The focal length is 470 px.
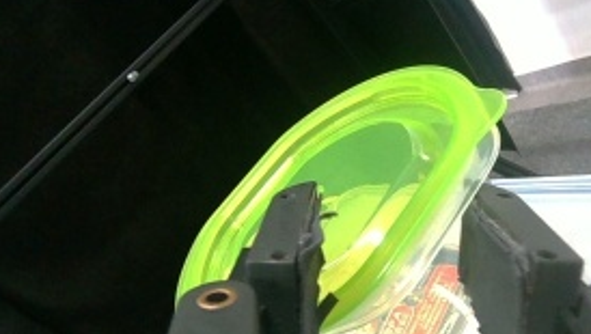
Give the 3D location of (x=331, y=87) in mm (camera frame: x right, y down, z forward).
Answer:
(114, -246, 1468)

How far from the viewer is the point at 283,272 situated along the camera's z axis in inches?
2.99

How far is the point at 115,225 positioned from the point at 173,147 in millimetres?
237

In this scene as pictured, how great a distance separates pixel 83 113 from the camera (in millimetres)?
1079

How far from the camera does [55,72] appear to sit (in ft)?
3.656

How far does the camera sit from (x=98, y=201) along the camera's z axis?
1.157 m

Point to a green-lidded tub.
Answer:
(369,171)

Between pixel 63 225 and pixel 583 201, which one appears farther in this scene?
pixel 63 225

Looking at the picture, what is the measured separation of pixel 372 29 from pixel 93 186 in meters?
0.889

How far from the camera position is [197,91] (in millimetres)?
1289

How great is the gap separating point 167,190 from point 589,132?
1278 millimetres

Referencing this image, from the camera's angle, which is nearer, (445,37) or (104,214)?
(104,214)

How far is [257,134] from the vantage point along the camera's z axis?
137.3 centimetres

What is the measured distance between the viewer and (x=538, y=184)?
0.167m

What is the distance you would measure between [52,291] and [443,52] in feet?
3.924

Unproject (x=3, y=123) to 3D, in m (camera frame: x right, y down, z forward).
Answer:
(-0.606, -0.088, 1.061)

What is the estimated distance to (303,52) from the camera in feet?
4.656

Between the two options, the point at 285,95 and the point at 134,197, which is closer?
the point at 134,197
